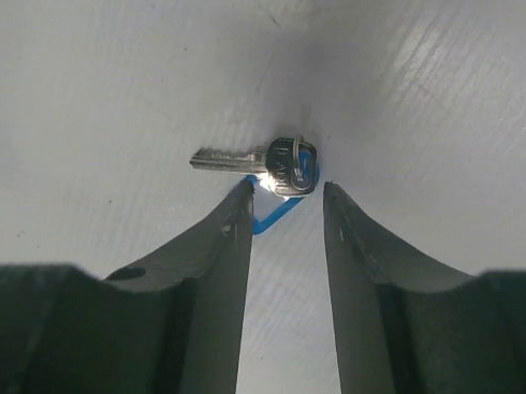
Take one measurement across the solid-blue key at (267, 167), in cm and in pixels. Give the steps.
True span ≈ 5.2 cm
Endpoints: (193, 167), (318, 167)
Span in the image = 318 - 193 = 125 px
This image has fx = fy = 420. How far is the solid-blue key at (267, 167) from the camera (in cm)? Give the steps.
Distance = focal length * true span / span in the image = 420 * 5.2 / 125 = 17.5 cm
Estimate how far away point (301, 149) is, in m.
0.165
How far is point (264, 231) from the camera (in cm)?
18.4
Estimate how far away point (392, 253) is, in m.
0.085
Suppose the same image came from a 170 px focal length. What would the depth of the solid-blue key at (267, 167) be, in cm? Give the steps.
Distance = focal length * true span / span in the image = 170 * 5.2 / 125 = 7.1 cm
